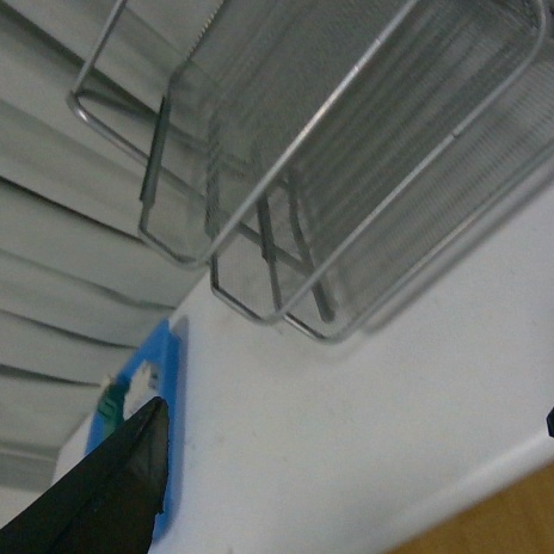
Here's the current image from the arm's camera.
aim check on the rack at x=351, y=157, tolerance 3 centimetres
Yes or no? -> No.
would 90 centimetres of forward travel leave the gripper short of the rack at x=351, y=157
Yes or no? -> No.
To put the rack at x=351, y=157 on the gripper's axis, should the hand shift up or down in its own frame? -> Down.
